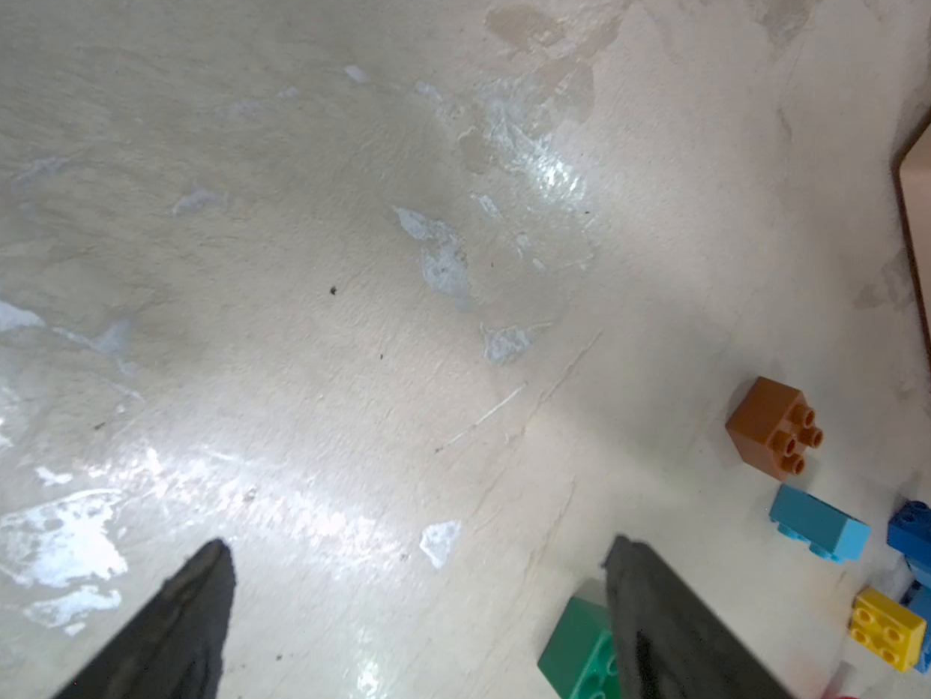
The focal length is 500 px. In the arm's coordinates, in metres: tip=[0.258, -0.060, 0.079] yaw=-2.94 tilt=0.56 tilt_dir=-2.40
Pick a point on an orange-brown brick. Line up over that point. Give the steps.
Orange-brown brick: at (772, 428)
Going straight down, the gripper lands at: (334, 430)
Error right in the picture ≈ 0.196 m
Error up in the picture ≈ -0.037 m
Picture right, in the arm's axes = (cos(yaw), sin(yaw)) = (cos(-2.94), sin(-2.94)) = (-0.980, -0.200)
Picture up, in the arm's axes = (-sin(yaw), cos(yaw)) = (0.200, -0.980)
Move = error right × picture right + error up × picture up = 0.196 × (-0.980, -0.200) + (-0.037) × (0.200, -0.980) = (-0.199, -0.003) m
New position = tip + move = (0.258, -0.060) + (-0.199, -0.003) = (0.059, -0.063) m
Distance to move = √((-0.199)² + (-0.003)²) = 0.199 m
Lined up before moving (within 0.02 m)? 0.199 ≥ 0.02, so no
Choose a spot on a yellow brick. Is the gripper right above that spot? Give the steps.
Yellow brick: at (887, 628)
Going straight down, the gripper lands at: (334, 430)
Error right in the picture ≈ 0.359 m
Error up in the picture ≈ -0.206 m
Picture right, in the arm's axes = (cos(yaw), sin(yaw)) = (cos(-2.94), sin(-2.94)) = (-0.980, -0.200)
Picture up, in the arm's axes = (-sin(yaw), cos(yaw)) = (0.200, -0.980)
Move = error right × picture right + error up × picture up = 0.359 × (-0.980, -0.200) + (-0.206) × (0.200, -0.980) = (-0.393, 0.130) m
New position = tip + move = (0.258, -0.060) + (-0.393, 0.130) = (-0.135, 0.070) m
Distance to move = √((-0.393)² + 0.130²) = 0.414 m
Lined up (within 0.02 m)? 0.414 ≥ 0.02, so no
